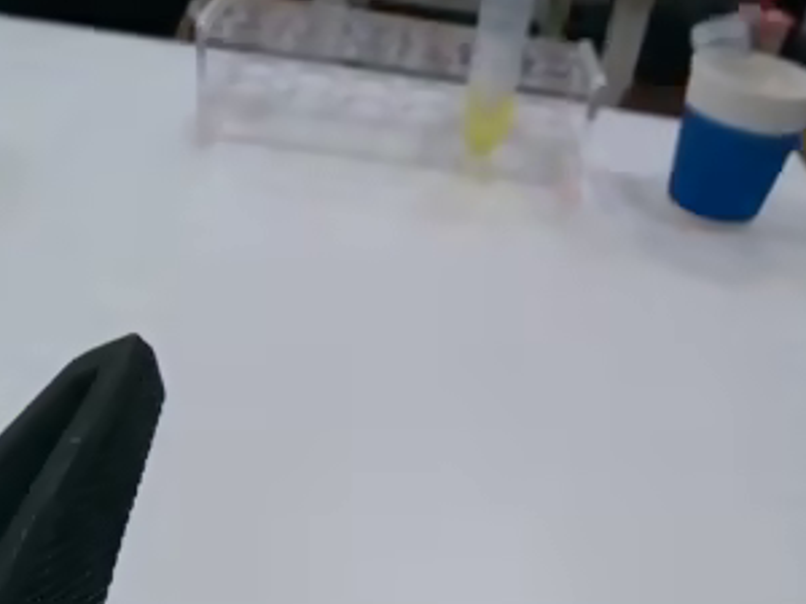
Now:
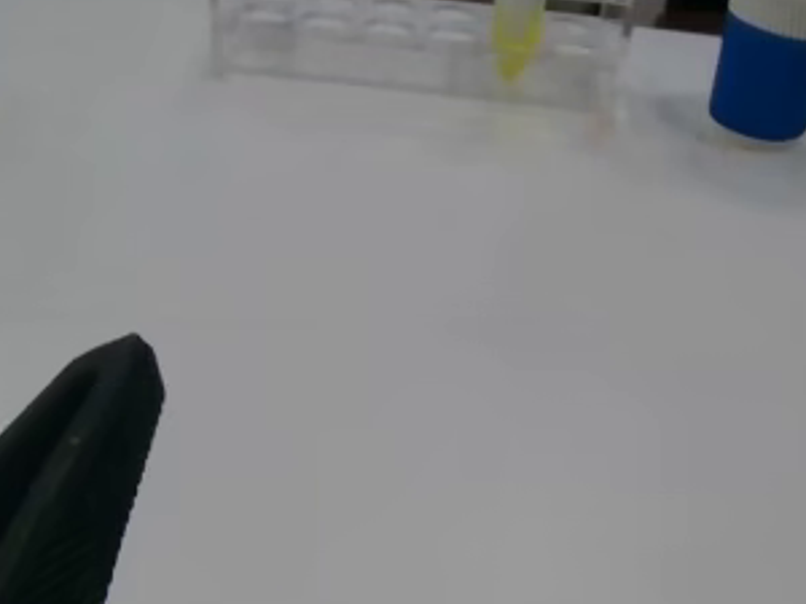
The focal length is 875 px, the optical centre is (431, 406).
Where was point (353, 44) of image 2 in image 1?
[333, 117]
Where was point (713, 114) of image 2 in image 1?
[671, 194]
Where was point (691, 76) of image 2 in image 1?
[651, 158]
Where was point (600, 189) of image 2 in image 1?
[564, 262]
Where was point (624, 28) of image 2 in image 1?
[589, 110]
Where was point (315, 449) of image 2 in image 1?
[289, 507]
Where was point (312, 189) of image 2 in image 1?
[291, 254]
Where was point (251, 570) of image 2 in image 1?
out of view
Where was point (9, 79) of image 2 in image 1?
out of view
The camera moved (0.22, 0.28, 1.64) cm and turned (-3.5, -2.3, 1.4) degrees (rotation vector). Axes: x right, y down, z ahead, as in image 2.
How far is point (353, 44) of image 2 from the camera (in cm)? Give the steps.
Match in image 1: (333, 117)
Lens distortion: small
Corrected for the turn = (333, 117) rotated by (3.5, 2.3, -1.4) degrees = (359, 60)
Parallax in y = 60 − 44 = 16 px
Pixels from centre = 60 − 406 = -346 px
Depth = (focal length × move down − pixels from centre × move ahead) / parallax = (875 × 0.28 − (-346) × 1.64) / 16 = (245 − (-567.44)) / 16 = 812.44 / 16 = 50.8 cm
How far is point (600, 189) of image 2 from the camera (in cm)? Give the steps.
Match in image 1: (564, 262)
Lens distortion: small
Corrected for the turn = (564, 262) rotated by (3.5, 2.3, -1.4) degrees = (598, 202)
Parallax in y = 202 − 189 = 13 px
Pixels from centre = 202 − 406 = -204 px
Depth = (focal length × move down − pixels from centre × move ahead) / parallax = (875 × 0.28 − (-204) × 1.64) / 13 = (245 − (-334.56)) / 13 = 579.56 / 13 = 44.6 cm
